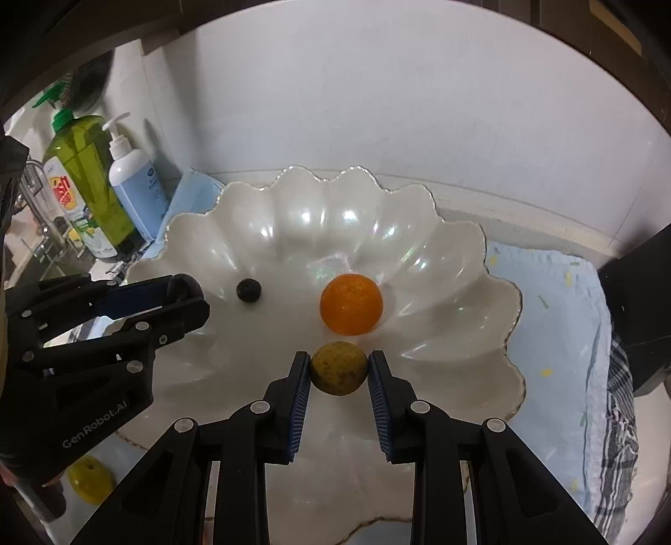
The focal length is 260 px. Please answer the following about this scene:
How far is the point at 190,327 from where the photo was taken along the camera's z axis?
0.413 feet

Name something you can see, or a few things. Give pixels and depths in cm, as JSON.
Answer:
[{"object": "speckled yellow fruit", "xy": [339, 374], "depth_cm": 10.5}, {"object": "small dark berry", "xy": [249, 289], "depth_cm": 20.9}, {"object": "scalloped white bowl", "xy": [461, 268], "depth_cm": 17.4}]

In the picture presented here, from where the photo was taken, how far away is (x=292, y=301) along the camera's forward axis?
21.3 cm

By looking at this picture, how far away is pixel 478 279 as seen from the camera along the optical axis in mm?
160

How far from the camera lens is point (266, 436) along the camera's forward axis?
0.217 ft

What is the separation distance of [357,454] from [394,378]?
0.078 metres

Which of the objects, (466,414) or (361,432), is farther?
(361,432)

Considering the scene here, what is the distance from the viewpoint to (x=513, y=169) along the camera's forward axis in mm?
191

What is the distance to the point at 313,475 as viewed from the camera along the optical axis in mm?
122

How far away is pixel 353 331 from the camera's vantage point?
0.591 feet

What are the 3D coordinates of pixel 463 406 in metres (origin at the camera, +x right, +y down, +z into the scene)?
(0.068, 0.065, 0.120)

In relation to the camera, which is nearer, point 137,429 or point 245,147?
point 137,429

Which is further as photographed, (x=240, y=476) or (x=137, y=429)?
(x=137, y=429)

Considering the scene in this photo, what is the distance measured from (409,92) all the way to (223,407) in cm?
28.7

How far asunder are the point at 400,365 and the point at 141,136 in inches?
15.88

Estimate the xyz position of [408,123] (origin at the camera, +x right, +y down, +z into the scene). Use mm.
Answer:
(61, -146, 189)

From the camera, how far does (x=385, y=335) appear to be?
7.45 inches

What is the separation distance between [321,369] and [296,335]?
0.300 feet
